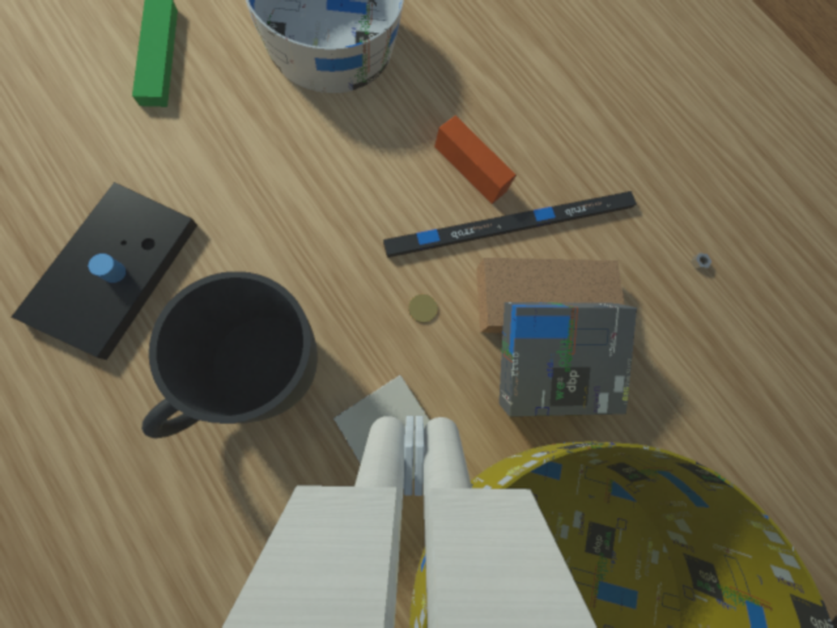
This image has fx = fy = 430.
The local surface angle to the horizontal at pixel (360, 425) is 0°.
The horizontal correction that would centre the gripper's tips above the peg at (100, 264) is 8.9 in.
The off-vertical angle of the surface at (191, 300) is 1°.
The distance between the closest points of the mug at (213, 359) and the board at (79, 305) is 2.4 in.
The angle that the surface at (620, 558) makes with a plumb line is 90°.
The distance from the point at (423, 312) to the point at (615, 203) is 7.8 in.
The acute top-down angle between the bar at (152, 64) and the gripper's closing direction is 86°.
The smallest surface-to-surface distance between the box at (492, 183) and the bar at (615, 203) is 0.6 in.
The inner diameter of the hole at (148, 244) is 0.4 in.
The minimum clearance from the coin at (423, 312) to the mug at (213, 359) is 3.0 in.
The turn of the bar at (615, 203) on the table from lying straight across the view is 15°.
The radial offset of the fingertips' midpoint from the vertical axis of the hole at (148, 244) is 8.8 in.
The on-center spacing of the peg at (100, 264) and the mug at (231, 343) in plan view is 4.9 in.
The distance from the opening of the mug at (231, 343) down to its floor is 3.0 in.
